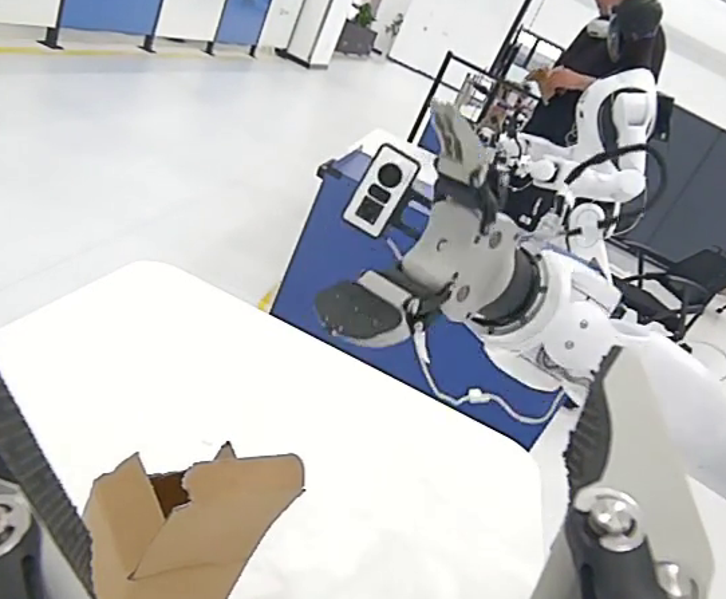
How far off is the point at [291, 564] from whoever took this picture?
51 centimeters.
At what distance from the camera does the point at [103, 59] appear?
I'd say 474 centimeters.
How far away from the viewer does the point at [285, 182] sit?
Somewhere near 392 centimeters.
